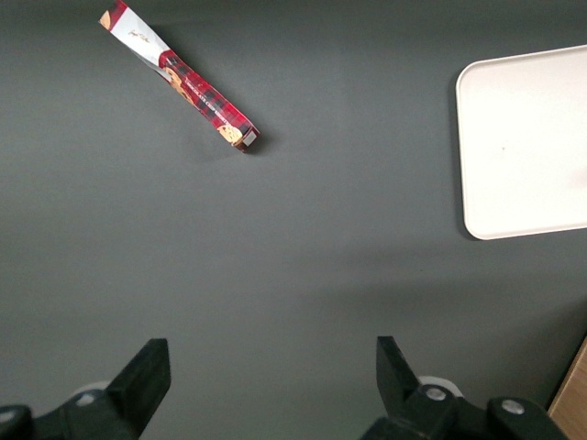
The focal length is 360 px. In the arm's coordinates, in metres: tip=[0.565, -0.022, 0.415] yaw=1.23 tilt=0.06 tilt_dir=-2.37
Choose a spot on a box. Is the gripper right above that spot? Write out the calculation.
Box: at (178, 74)
Spot straight below the gripper: (299, 221)
Gap right in the picture ≈ -0.153 m
Gap up in the picture ≈ 0.205 m
Picture right, in the arm's axes = (cos(yaw), sin(yaw)) = (cos(1.23), sin(1.23)) = (0.334, 0.942)
Picture up, in the arm's axes = (-sin(yaw), cos(yaw)) = (-0.942, 0.334)
Move = gap right × picture right + gap up × picture up = -0.153 × (0.334, 0.942) + 0.205 × (-0.942, 0.334) = (-0.244, -0.076) m
Target = tip + move = (0.565, -0.022) + (-0.244, -0.076) = (0.321, -0.098) m
Length of the move = √((-0.244)² + (-0.076)²) = 0.256 m
Lined up (within 0.02 m)? 0.256 ≥ 0.02, so no
